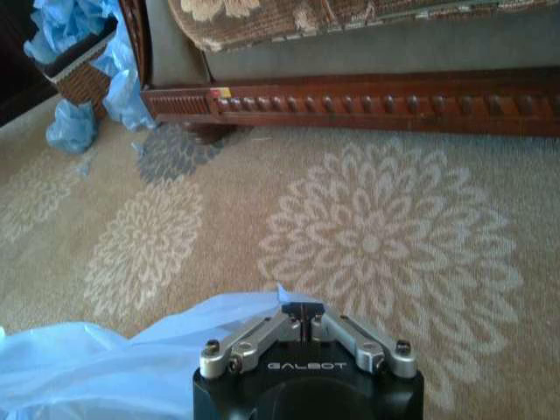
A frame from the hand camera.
Prompt: How much greater is the camera distance to the spot at pixel [329, 131] than to the spot at pixel [224, 281] in cm?
Response: 13.5

Prompt: How far is the spot at pixel [351, 292] away from the spot at pixel [224, 281] in cm?
Response: 25.6

Prompt: how far away is the spot at pixel [224, 71] from the camera in this shot
Report lengths in cm.
Response: 64.4

Prompt: Could you work out the distance between the spot at pixel [224, 71] and the spot at pixel [304, 195] in cm?
Response: 27.8

Prompt: depth from camera for the spot at pixel [351, 292]
Report lengths in cm.
Response: 49.4

Prompt: Measure the spot at pixel [409, 289] to the spot at pixel [329, 131], straight line. Report lengths in cm.
Response: 36.7

